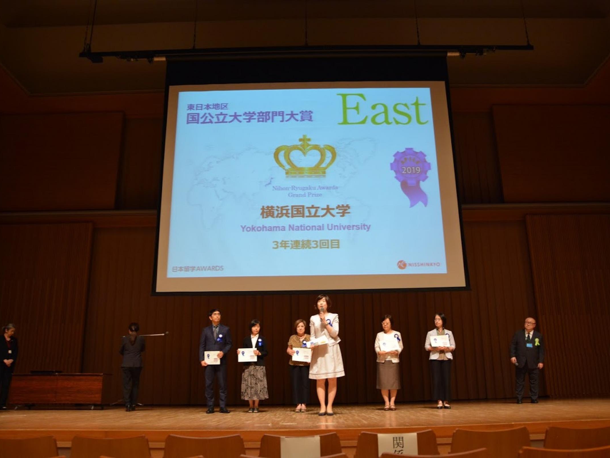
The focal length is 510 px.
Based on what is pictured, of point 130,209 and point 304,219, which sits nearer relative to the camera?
point 304,219

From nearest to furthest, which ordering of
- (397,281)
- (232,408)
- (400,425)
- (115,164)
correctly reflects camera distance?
(400,425) → (397,281) → (232,408) → (115,164)

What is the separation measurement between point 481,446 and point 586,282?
24.0ft

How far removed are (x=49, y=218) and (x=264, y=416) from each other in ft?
18.9

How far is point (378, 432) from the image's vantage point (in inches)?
129

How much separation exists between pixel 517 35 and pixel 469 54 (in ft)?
3.03

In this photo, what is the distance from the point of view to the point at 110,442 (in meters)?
2.70

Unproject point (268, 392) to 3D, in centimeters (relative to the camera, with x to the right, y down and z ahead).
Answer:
(-59, 263, 816)

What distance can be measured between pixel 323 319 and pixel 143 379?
4.72 m

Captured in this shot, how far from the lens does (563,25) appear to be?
9.05 meters

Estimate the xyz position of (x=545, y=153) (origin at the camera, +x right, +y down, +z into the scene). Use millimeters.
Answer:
(4439, -1397, 9291)

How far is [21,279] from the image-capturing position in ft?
29.5

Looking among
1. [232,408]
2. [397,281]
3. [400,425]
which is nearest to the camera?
[400,425]

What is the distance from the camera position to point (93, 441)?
274 centimetres

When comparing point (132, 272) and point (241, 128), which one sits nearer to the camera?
point (241, 128)

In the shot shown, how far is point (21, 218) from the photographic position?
916cm

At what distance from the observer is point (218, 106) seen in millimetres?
7094

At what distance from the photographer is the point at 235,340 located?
8777mm

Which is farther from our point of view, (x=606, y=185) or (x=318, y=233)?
(x=606, y=185)

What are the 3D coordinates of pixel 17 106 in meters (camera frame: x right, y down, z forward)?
(-5.29, -2.25, 9.43)

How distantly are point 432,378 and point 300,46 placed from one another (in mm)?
5013

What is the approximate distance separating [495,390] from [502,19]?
6531 millimetres

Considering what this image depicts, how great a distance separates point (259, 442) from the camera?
13.6 feet
